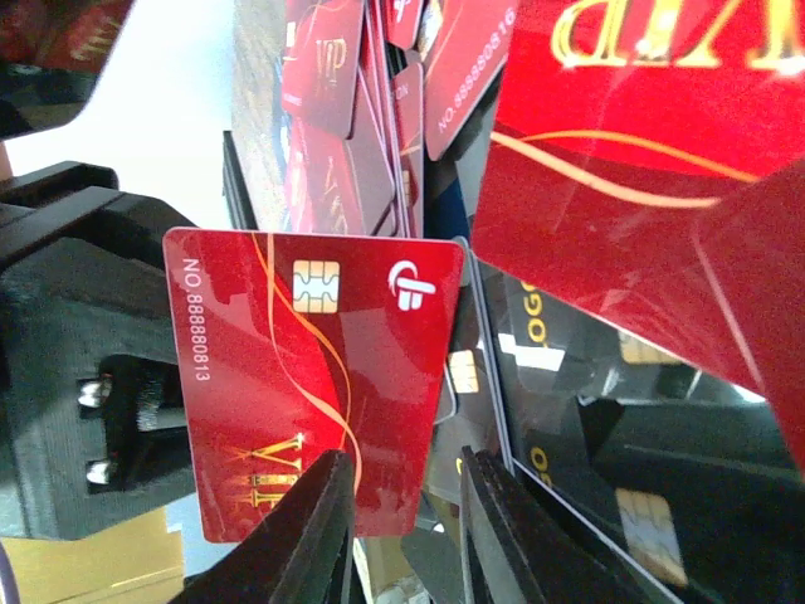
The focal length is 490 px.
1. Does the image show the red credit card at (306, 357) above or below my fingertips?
above
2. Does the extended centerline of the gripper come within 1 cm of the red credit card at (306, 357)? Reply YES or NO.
NO
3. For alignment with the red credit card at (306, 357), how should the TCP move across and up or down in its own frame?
left 1.9 cm, up 2.3 cm
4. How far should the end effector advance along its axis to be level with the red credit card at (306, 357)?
0.8 cm
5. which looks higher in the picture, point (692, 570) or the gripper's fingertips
the gripper's fingertips
